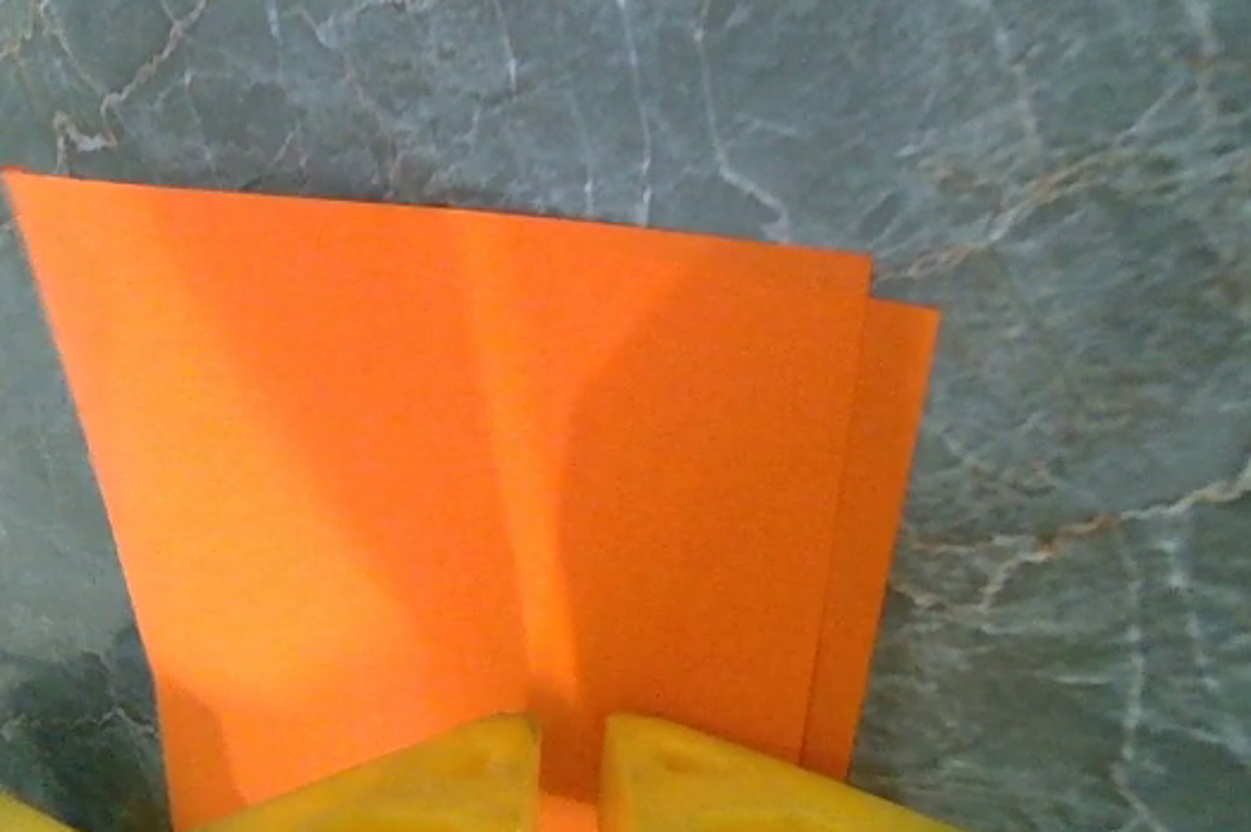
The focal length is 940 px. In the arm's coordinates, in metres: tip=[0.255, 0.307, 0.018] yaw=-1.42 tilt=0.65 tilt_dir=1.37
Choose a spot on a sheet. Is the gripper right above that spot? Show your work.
Sheet: at (400, 462)
Spot straight below the gripper: (581, 756)
Offset right in the picture ≈ -0.021 m
Offset up in the picture ≈ 0.027 m
Picture right, in the arm's axes = (cos(yaw), sin(yaw)) = (cos(-1.42), sin(-1.42)) = (0.150, -0.989)
Picture up, in the arm's axes = (-sin(yaw), cos(yaw)) = (0.989, 0.150)
Move = offset right × picture right + offset up × picture up = -0.021 × (0.150, -0.989) + 0.027 × (0.989, 0.150) = (0.024, 0.025) m
Goal = tip + move = (0.255, 0.307) + (0.024, 0.025) = (0.279, 0.332) m
Length of the move = √(0.024² + 0.025²) = 0.035 m
Lined up (within 0.02 m)? 0.035 ≥ 0.02, so no
